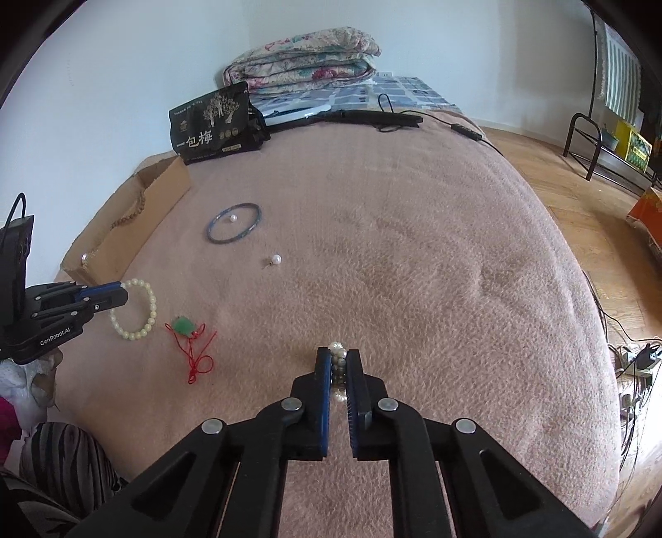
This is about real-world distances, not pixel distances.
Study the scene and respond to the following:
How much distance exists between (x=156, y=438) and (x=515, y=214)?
42.7 centimetres

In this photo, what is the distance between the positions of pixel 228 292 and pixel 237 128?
38.3 centimetres

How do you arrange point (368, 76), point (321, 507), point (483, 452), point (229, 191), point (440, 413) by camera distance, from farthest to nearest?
point (368, 76)
point (229, 191)
point (440, 413)
point (321, 507)
point (483, 452)

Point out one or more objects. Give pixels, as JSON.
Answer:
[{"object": "wooden floor", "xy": [579, 198]}, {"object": "small pearl bracelet", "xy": [338, 350]}]

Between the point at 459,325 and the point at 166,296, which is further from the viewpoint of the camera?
the point at 166,296

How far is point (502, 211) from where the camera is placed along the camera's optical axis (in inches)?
9.46

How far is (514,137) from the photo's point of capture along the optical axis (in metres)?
1.163

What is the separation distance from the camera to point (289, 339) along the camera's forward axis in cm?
18.7

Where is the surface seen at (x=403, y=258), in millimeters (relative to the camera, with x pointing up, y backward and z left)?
(26, -217, -63)

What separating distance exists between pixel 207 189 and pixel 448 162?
1.246 ft

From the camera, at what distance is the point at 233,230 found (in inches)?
11.00

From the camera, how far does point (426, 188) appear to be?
278 mm

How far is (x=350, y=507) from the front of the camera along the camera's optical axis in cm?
10.9

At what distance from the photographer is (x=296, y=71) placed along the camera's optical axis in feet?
2.836

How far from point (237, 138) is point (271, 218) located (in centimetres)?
29.3

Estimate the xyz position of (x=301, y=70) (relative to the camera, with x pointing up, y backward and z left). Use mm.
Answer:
(1012, -859, 137)

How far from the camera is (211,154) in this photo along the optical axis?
46.2 centimetres

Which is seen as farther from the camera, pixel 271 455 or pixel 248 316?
pixel 248 316
